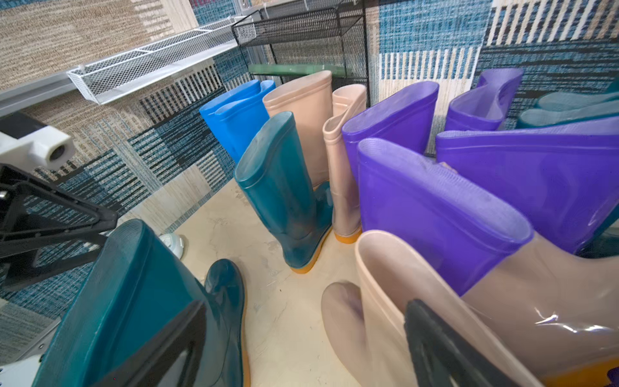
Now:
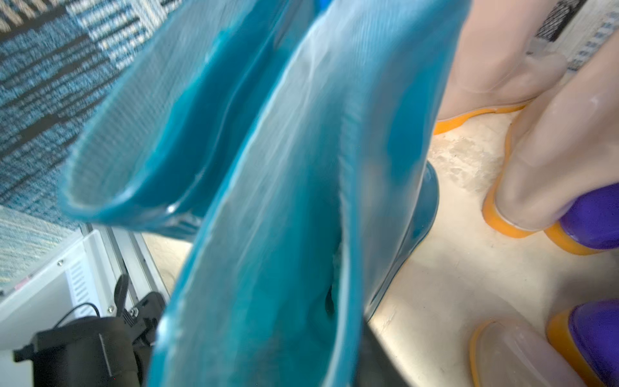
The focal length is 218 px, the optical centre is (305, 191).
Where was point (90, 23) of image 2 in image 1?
[96, 172]
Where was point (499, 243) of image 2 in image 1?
[344, 249]
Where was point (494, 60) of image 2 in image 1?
[318, 157]
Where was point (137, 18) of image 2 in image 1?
[124, 164]
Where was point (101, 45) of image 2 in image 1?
[100, 182]
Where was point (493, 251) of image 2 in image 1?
[341, 254]
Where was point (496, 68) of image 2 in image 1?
[323, 160]
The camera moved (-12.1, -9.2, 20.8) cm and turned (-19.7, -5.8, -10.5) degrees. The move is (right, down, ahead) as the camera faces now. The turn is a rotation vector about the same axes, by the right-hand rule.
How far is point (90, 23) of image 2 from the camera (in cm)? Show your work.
Same point in image 1: (96, 172)
Lens distortion: small, but non-square pixels can throw off triangulation
Estimated depth ≈ 29.3 cm
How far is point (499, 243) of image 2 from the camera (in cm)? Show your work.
Same point in image 1: (344, 249)
Lens distortion: small
Corrected for the turn = (344, 249) rotated by (19.7, 5.8, 10.5) degrees = (361, 181)
Disparity in x = 361 - 499 = -138 px
Pixels from centre = 361 - 305 = 56 px
Depth = (focal length · move right - pixels from centre · move ahead) / disparity = (218 · (-12.1) - 56 · 20.8) / (-138) = (-2637.8 - 1164.8) / (-138) = -3802.6 / (-138) = 27.6 cm
